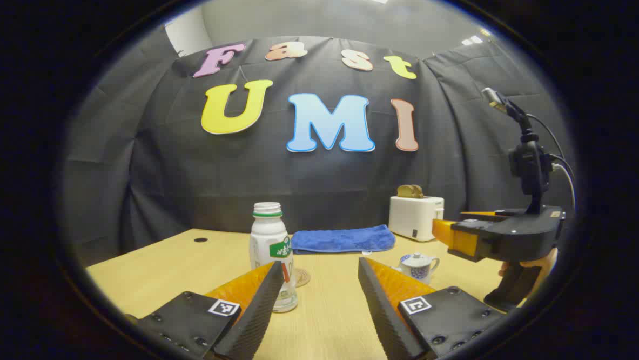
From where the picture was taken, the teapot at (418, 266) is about 23 centimetres away.
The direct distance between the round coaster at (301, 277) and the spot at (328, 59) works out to 109 centimetres.
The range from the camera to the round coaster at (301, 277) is 34 centimetres.
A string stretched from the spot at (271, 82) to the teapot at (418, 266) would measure 94 centimetres.
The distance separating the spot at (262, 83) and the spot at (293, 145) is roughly 42 centimetres.
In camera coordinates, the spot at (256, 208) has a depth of 22 centimetres.
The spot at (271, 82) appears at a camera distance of 70 centimetres.
